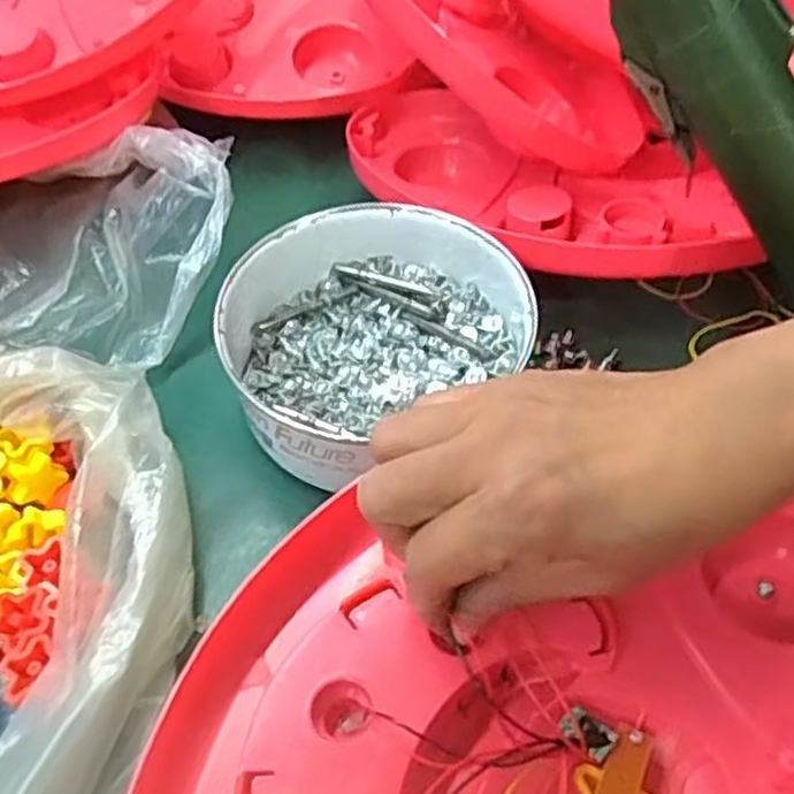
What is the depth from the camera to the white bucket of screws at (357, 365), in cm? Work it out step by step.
Edge pixels: (246, 422), (507, 248)
Real size parallel to the image plane ≈ 15.4 cm
Size in pixels = √((507 - 246)² + (422 - 248)²) = 314 px
Focal length ≈ 820 px
Distance from the camera = focal length · real size / size in pixels = 820 · 15.4 / 314 = 40.2 cm
